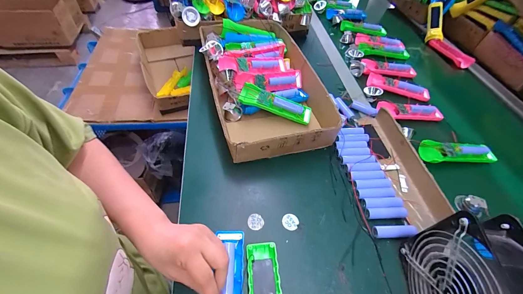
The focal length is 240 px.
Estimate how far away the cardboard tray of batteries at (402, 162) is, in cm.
45.0
